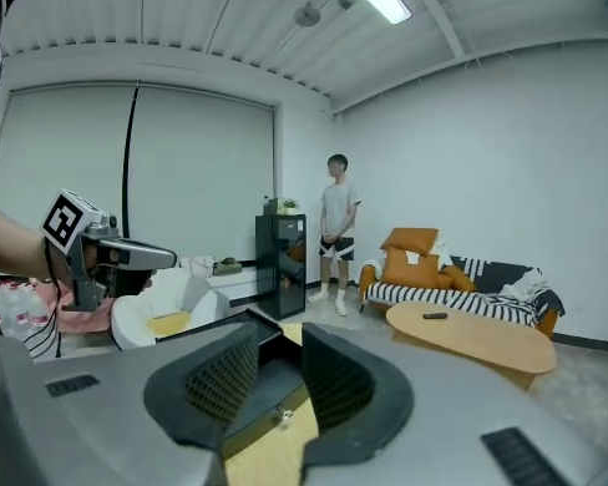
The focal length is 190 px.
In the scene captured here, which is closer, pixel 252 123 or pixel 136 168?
pixel 136 168

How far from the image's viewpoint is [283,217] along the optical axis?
1723mm

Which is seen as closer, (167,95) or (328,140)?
(167,95)

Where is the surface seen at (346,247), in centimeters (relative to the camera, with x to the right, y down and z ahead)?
(45.6, 4.8, 199.8)

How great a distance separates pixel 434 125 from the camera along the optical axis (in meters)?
1.705

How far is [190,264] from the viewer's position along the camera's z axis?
67.18 inches

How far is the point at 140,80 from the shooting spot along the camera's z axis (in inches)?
44.23

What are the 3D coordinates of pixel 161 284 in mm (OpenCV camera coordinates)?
(-1224, 388, 1352)

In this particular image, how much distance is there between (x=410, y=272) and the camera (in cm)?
170.9

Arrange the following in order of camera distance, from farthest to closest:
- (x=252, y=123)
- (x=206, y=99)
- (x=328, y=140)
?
(x=328, y=140) → (x=252, y=123) → (x=206, y=99)

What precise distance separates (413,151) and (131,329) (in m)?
3.168

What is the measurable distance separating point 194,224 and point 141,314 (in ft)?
3.477

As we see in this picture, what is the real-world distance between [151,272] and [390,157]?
263.9 centimetres

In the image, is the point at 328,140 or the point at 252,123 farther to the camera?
the point at 328,140

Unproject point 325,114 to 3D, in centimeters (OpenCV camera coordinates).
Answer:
(38.2, -196.5, 253.2)

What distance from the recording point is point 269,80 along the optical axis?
6.053 ft

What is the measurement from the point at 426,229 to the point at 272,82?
2511 millimetres

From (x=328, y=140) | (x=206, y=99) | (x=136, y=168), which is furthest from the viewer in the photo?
(x=328, y=140)

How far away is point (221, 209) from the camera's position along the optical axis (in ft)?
6.496

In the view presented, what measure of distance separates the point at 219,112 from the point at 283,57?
3.275 feet

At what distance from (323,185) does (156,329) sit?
2.536 metres

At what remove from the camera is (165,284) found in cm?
137.3

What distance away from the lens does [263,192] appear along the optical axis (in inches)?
89.64
